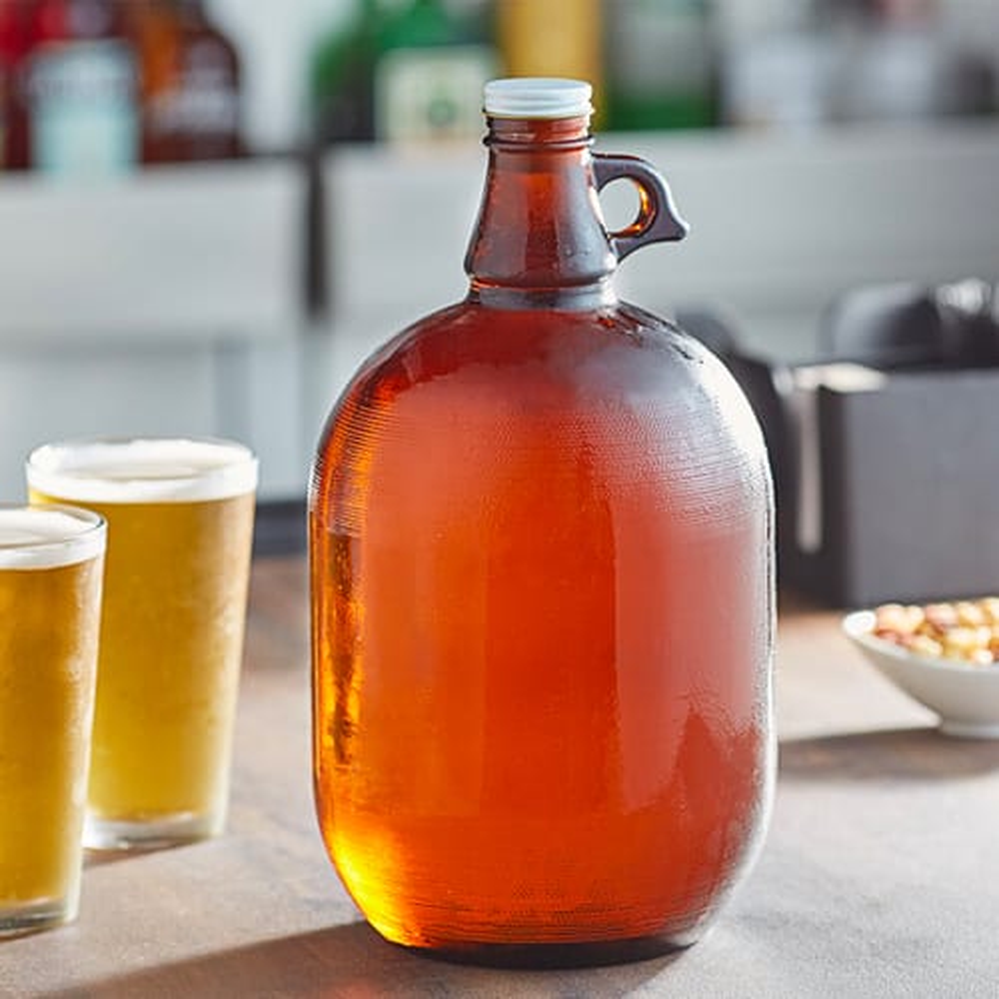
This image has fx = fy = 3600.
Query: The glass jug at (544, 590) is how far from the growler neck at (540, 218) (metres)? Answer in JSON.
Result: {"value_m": 0.14}
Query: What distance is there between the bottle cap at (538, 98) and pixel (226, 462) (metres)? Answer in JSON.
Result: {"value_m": 0.27}
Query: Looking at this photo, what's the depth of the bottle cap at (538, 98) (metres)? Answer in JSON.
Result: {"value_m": 1.31}
